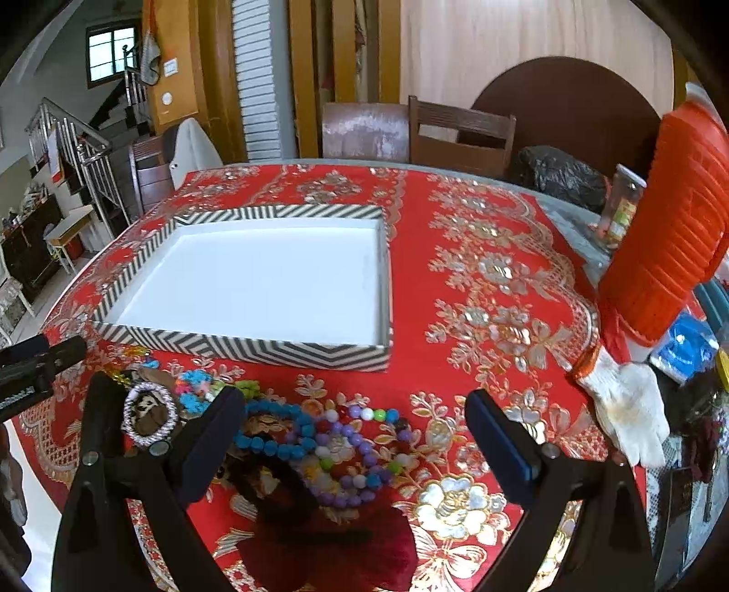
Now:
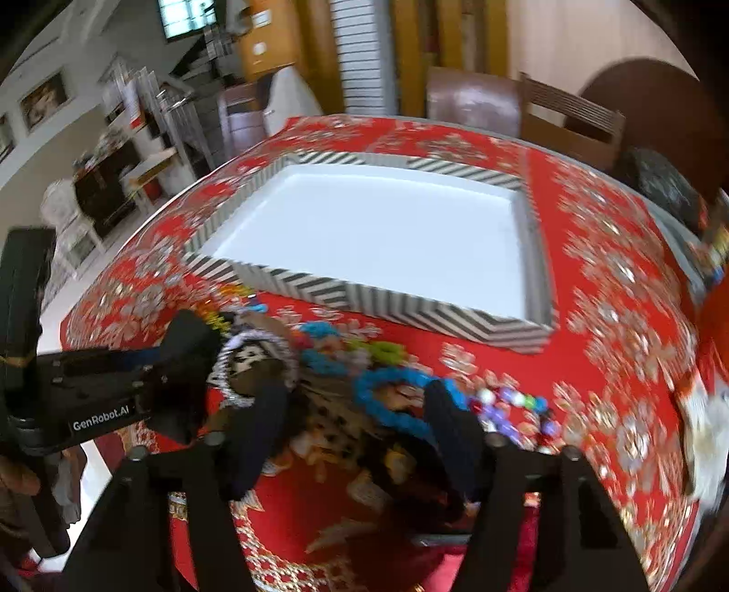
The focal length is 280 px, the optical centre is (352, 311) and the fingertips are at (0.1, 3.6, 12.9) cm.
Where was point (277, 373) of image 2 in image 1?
[164, 415]
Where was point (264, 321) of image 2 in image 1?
[152, 374]
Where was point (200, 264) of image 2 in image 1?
[106, 331]
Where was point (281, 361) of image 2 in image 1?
[165, 405]
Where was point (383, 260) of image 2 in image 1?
[247, 309]
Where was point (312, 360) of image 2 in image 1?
[188, 402]
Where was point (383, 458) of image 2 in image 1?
[249, 475]
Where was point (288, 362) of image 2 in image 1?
[169, 405]
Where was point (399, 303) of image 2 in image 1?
[248, 346]
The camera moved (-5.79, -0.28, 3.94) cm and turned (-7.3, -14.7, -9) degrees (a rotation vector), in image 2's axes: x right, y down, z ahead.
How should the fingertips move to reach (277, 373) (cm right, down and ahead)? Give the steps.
In image 1: (164, 415)
Lens distortion: too large to triangulate
Depth ≈ 17.1 cm
Right of the camera ≈ -4.8 cm
Down from the camera ≈ 4.0 cm
From the fingertips = (right, down, depth) − fingertips = (-4.8, 4.0, 17.1) − (0.1, 3.6, 12.9) = (-4.9, 0.4, 4.2) cm
Between the fingers? no
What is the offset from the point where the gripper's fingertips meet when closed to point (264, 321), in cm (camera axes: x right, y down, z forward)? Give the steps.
In image 1: (152, 374)
Lens distortion: too large to triangulate
Depth ≈ 19.1 cm
Right of the camera ≈ -6.2 cm
Down from the camera ≈ 0.7 cm
From the fingertips = (right, down, depth) − fingertips = (-6.2, 0.7, 19.1) − (0.1, 3.6, 12.9) = (-6.3, -2.9, 6.2) cm
Between the fingers? no
